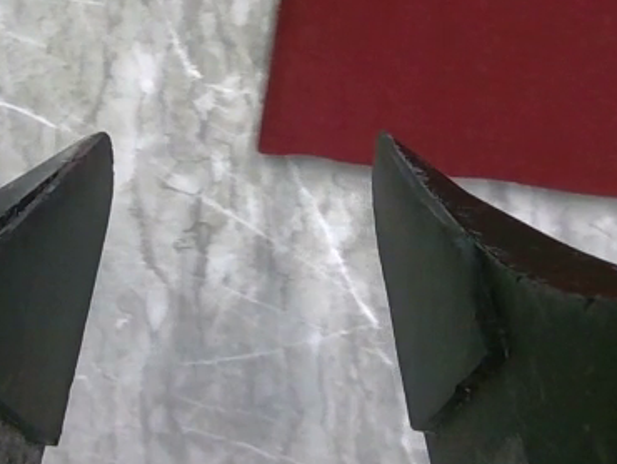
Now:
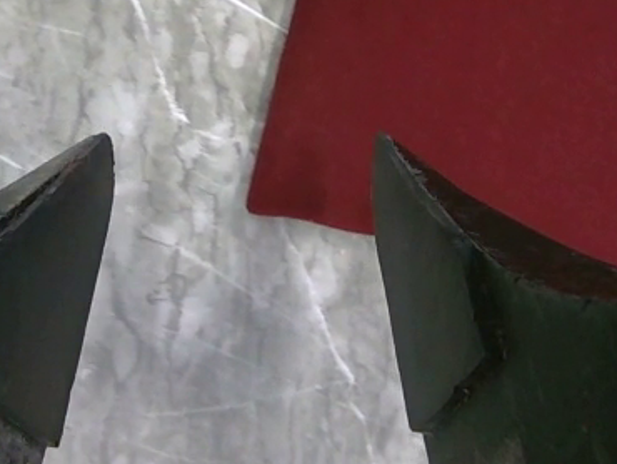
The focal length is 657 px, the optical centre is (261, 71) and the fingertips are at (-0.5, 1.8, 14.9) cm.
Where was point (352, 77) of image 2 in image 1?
[345, 26]
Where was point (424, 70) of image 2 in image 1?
[410, 14]
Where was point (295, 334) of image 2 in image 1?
[317, 279]
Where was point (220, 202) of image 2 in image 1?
[236, 151]
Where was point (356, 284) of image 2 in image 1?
[369, 226]
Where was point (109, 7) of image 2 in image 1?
out of view
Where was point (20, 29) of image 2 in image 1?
[51, 3]
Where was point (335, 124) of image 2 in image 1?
[334, 70]
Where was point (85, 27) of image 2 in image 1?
out of view
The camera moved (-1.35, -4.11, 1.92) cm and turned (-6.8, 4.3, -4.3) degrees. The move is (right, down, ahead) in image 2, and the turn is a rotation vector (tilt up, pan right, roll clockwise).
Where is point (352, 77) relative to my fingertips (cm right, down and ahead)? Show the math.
Same point in image 1: (345, 26)
Lens distortion: small
With the camera's turn undone = (345, 26) rotated by (6.8, -4.3, 4.3) degrees = (302, -48)
Shift in y = -48 - 77 = -125 px
Pixels from centre = -48 - 71 = -119 px
Depth = (focal length * move down - pixels from centre * move ahead) / shift = (657 * (-4.11) - (-119) * 1.92) / (-125) = (-2700.27 - (-228.48)) / (-125) = -2471.79 / (-125) = 19.8 cm
Right of the camera = (x - centre x) * depth / focal length = (352 - 261) * 19.8 / 657 = 2.7 cm
Down from the camera = (y - centre y) * depth / focal length = (77 - 71) * 19.8 / 657 = 0.2 cm
From the fingertips = (right, down, depth) - fingertips = (2.7, 0.2, 19.8) - (-0.5, 1.8, 14.9) = (3.2, -1.6, 4.9) cm
Between the fingers? no
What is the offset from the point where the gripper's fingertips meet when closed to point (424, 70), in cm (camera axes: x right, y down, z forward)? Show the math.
Same point in image 1: (410, 14)
Lens distortion: small
With the camera's turn undone = (410, 14) rotated by (6.8, -4.3, 4.3) degrees = (368, -55)
Shift in y = -55 - 70 = -125 px
Pixels from centre = -55 - 71 = -126 px
Depth = (focal length * move down - pixels from centre * move ahead) / shift = (657 * (-4.11) - (-126) * 1.92) / (-125) = (-2700.27 - (-241.92)) / (-125) = -2458.35 / (-125) = 19.7 cm
Right of the camera = (x - centre x) * depth / focal length = (424 - 261) * 19.7 / 657 = 4.9 cm
Down from the camera = (y - centre y) * depth / focal length = (70 - 71) * 19.7 / 657 = 0.0 cm
From the fingertips = (right, down, depth) - fingertips = (4.9, 0.0, 19.7) - (-0.5, 1.8, 14.9) = (5.4, -1.8, 4.8) cm
Between the fingers? no
